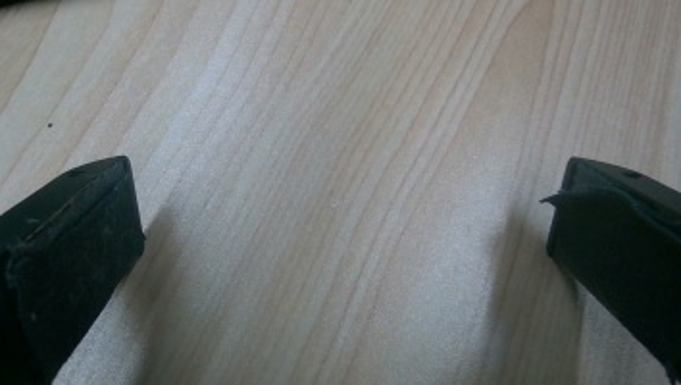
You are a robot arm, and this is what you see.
<question>Can you tell how far the spot at pixel (628, 343) is from the camera?
A. 13 inches
B. 6 inches
C. 4 inches
D. 9 inches</question>
<answer>C. 4 inches</answer>
<question>How far into the scene is the spot at pixel (322, 2), counting from the camera?
A. 22 inches
B. 10 inches
C. 5 inches</question>
<answer>C. 5 inches</answer>
<question>What's the camera depth reading for the spot at pixel (143, 360)?
A. 5 inches
B. 8 inches
C. 3 inches</question>
<answer>C. 3 inches</answer>
<question>How far away does the spot at pixel (572, 174) sit from the point where this was shot?
A. 5 inches
B. 8 inches
C. 3 inches
D. 2 inches</question>
<answer>C. 3 inches</answer>
<question>Say the depth of the spot at pixel (404, 301).
A. 7 inches
B. 5 inches
C. 3 inches
D. 4 inches</question>
<answer>D. 4 inches</answer>
<question>From the spot at pixel (143, 360), how far is the spot at pixel (404, 301)? Measure in inches.</question>
<answer>2 inches</answer>
